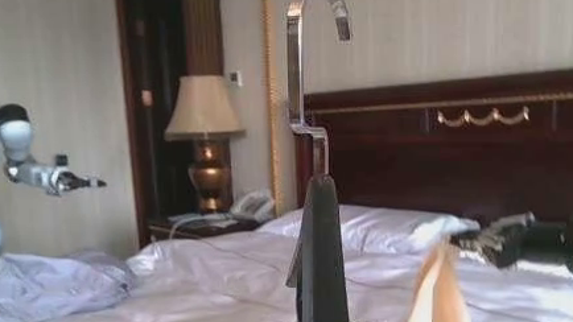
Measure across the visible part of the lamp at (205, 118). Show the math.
True size ≈ 59.2 cm
Edge pixels: (194, 186), (213, 75)
Size in pixels = √((213 - 194)² + (186 - 75)²) = 113 px
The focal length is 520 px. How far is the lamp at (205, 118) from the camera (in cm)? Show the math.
Distance = focal length × true size / size in pixels = 520 × 59.2 / 113 = 272.4 cm
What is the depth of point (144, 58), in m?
3.75
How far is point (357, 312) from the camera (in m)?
1.17
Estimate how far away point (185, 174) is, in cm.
384.2
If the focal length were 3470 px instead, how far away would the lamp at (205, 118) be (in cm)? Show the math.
Distance = focal length × true size / size in pixels = 3470 × 59.2 / 113 = 1817.9 cm
